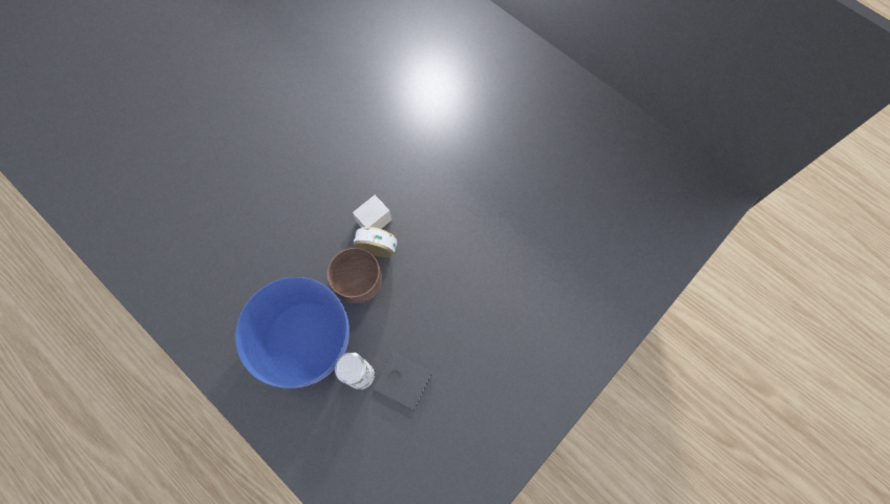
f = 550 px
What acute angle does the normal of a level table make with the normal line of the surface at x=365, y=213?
approx. 0 deg
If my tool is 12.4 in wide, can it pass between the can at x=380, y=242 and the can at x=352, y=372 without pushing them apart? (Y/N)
N
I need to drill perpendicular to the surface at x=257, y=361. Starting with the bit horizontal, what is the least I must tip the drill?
approx. 15 deg
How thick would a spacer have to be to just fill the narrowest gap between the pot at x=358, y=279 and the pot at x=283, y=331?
approx. 0.5 in
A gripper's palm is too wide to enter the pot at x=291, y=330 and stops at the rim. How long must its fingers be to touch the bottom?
approx. 4.2 in
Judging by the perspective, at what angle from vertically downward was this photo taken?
approx. 19 deg
